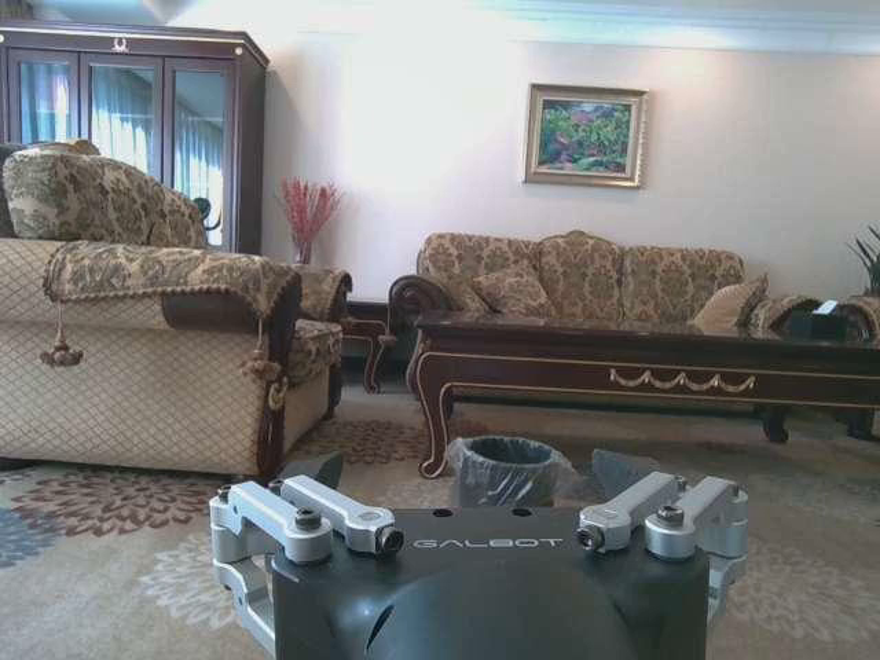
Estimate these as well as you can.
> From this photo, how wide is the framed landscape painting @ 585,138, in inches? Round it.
30
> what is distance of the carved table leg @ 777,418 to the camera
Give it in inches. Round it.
94
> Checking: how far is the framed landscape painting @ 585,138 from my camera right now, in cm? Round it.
366
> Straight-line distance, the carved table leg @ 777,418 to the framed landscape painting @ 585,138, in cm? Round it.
219
